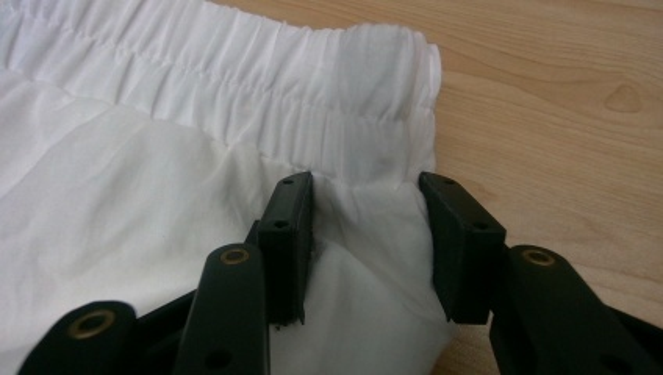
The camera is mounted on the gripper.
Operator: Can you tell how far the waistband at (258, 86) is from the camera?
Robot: approx. 5.0 in
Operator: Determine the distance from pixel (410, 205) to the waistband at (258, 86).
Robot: approx. 2.9 in
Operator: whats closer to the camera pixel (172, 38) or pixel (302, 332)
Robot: pixel (302, 332)
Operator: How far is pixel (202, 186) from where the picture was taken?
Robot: approx. 4.0 in
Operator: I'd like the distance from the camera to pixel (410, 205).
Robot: approx. 3.6 in
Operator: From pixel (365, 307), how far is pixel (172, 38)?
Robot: approx. 5.3 in
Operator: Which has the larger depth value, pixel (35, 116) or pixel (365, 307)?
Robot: pixel (35, 116)
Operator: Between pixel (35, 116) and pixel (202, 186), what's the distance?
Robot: approx. 3.4 in
